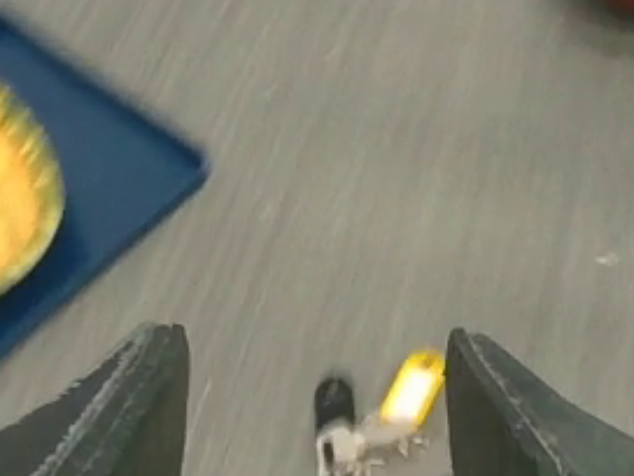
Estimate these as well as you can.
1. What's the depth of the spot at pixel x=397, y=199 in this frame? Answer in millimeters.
534 mm
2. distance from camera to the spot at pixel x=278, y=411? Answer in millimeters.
464 mm
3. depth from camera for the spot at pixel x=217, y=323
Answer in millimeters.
494 mm
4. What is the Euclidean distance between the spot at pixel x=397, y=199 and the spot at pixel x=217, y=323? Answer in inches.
5.0 in
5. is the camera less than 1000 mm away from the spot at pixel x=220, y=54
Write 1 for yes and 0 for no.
1
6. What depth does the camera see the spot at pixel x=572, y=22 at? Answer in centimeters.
60.8 cm
